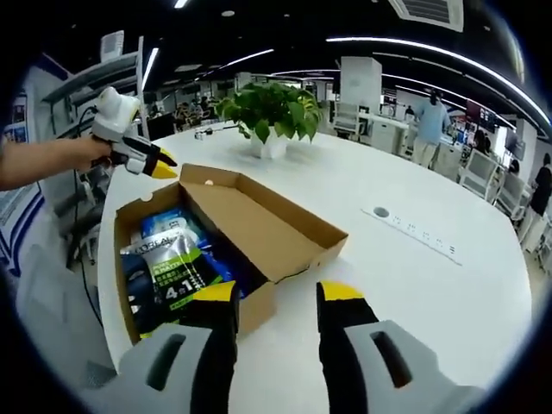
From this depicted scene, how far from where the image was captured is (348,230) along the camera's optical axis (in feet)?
1.113

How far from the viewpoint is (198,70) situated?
465.7 cm

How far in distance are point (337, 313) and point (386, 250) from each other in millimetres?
282

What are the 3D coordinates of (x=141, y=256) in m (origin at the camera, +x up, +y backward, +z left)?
(-0.073, -0.194, 0.187)

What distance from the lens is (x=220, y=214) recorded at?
0.866 ft

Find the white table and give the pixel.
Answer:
(431, 293)

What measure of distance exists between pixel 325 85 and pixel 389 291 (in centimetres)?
641.0

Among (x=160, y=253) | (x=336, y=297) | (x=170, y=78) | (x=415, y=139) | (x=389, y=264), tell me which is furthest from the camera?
(x=170, y=78)

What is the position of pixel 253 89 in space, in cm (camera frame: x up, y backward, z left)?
(36.5, -49.3, 7.5)

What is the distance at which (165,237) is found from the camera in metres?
0.238

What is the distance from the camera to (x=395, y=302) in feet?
0.654

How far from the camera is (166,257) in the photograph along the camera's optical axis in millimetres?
203

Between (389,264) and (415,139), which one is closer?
(389,264)

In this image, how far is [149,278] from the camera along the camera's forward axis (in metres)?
0.167

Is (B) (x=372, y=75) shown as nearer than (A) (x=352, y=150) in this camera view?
No

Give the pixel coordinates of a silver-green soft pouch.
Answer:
(177, 267)

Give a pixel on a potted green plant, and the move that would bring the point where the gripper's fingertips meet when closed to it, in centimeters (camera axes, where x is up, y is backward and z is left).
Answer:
(272, 112), offset (35.0, -40.7, 2.6)

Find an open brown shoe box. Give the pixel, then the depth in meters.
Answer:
(297,254), 0.235 meters

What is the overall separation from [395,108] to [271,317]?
543.6 cm

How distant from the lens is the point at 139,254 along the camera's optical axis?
19.6 centimetres

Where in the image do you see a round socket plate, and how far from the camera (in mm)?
(380,212), 383 mm

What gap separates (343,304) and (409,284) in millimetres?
248
